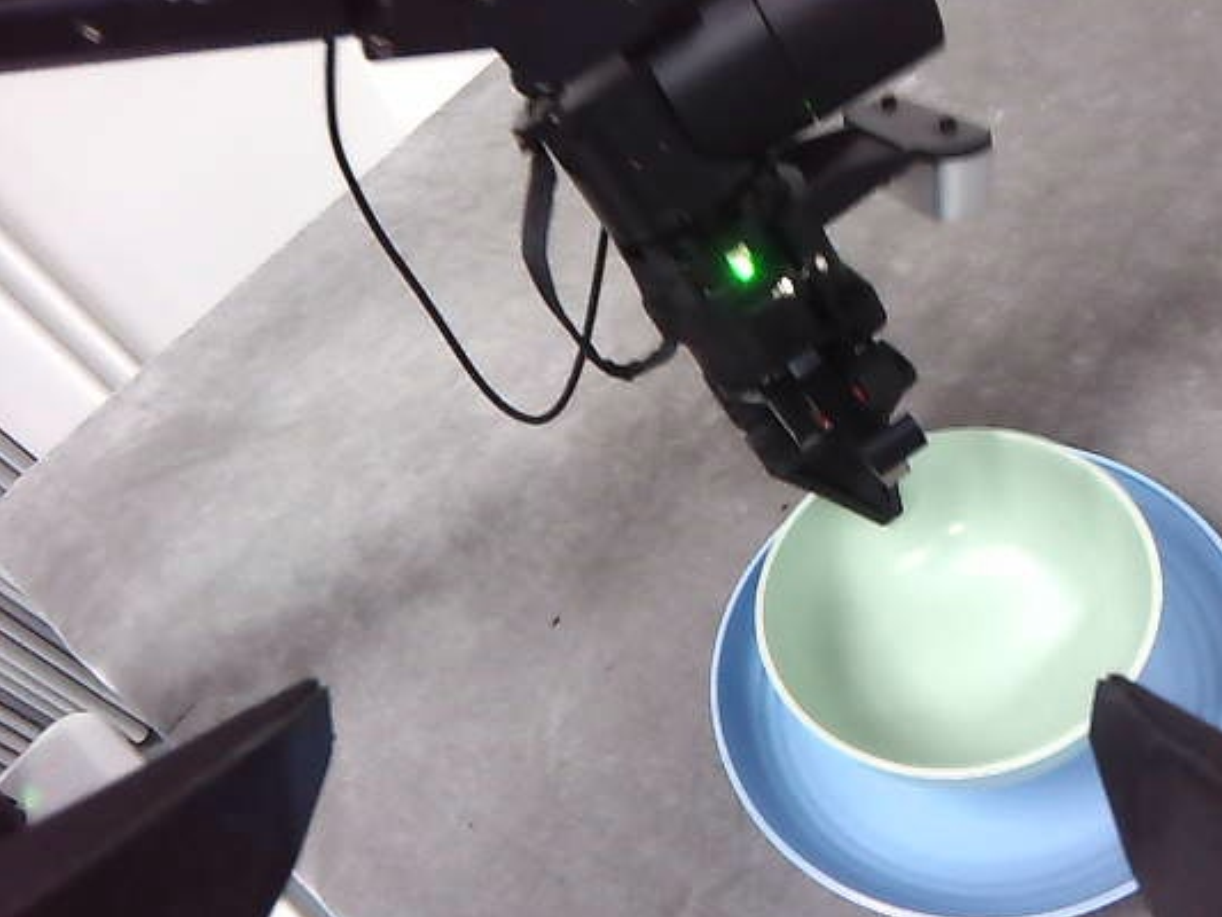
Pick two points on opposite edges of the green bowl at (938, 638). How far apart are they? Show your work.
Physical size ≈ 13.6 cm
Edge pixels: (788, 702), (1142, 518)
Apparent size = √((1142 - 788)² + (702 - 518)²) = 399 px
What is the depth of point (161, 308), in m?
1.40
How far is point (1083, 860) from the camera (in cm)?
34.3
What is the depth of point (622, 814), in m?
0.42
